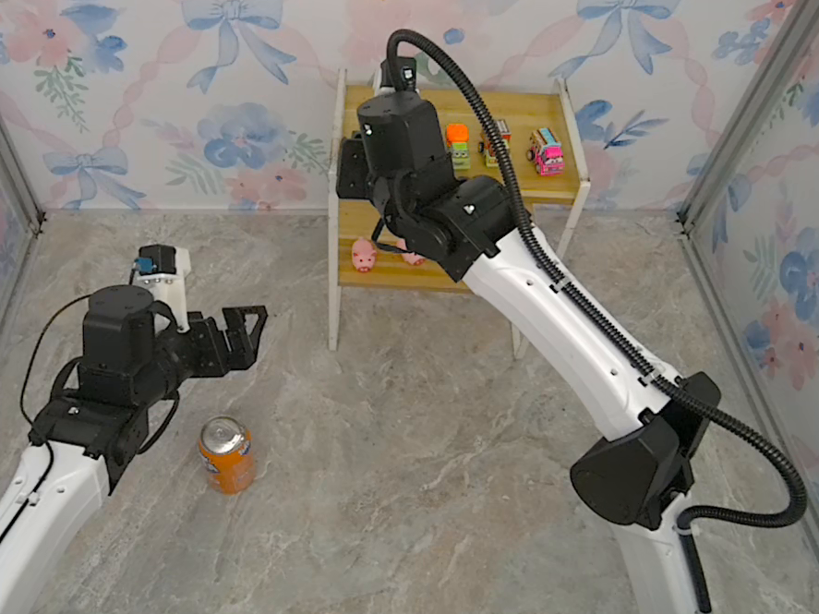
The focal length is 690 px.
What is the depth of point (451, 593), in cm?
83.9
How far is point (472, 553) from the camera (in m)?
0.867
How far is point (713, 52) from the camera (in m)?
1.030
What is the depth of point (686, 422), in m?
0.568
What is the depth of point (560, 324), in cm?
54.3
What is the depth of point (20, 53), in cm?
102.0
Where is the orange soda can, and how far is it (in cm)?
(225, 446), 83.2 cm
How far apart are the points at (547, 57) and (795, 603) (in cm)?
78.8
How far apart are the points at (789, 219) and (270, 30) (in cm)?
81.5
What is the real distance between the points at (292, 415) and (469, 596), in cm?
33.0
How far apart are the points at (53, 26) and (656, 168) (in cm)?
100.6
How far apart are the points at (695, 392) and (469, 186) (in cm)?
24.1
